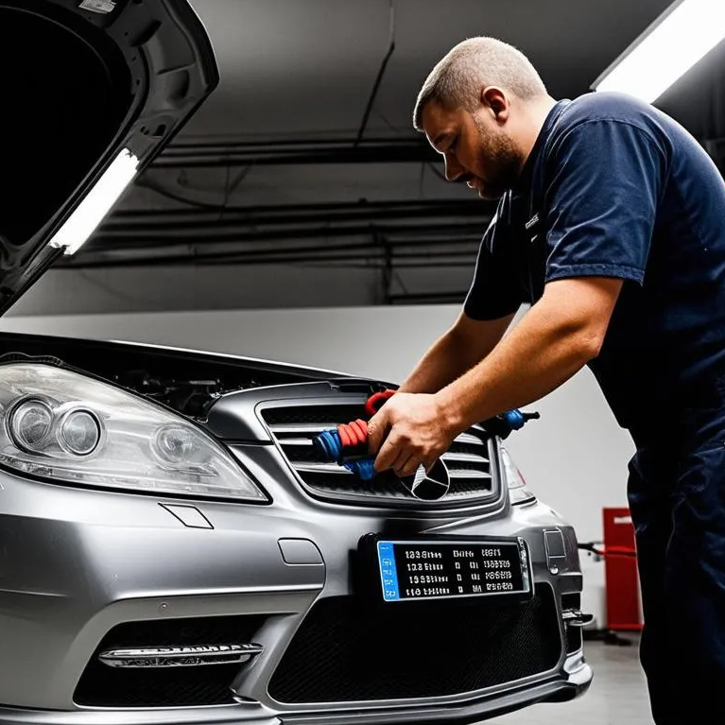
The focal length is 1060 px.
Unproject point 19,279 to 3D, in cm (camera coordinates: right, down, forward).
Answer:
(-93, -22, 287)

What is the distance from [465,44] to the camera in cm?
167

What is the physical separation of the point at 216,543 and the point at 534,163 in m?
0.80

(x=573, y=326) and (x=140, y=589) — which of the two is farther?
(x=140, y=589)

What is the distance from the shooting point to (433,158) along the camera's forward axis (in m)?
7.85

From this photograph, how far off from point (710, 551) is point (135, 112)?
5.39ft

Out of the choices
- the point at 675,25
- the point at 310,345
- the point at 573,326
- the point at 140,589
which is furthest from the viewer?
the point at 310,345

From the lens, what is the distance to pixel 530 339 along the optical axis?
1377 millimetres

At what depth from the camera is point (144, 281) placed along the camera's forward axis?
8982mm

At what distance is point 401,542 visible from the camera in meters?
1.99

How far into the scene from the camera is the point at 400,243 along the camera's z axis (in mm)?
8709

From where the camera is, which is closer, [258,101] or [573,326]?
[573,326]

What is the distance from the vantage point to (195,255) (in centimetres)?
878

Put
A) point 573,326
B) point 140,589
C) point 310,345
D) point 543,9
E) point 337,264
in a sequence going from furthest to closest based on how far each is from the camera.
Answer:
point 337,264 > point 310,345 > point 543,9 > point 140,589 > point 573,326

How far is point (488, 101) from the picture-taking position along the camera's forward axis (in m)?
1.63

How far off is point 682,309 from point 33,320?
646 centimetres

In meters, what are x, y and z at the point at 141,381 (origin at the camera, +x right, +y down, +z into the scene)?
(-0.58, 0.05, 2.78)

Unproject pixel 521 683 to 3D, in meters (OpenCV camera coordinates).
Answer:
(0.33, 0.67, 2.24)

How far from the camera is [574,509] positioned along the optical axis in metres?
6.82

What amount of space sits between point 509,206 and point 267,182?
275 inches

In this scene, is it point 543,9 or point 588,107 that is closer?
point 588,107

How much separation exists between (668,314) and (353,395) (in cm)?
94

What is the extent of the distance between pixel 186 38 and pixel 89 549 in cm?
115
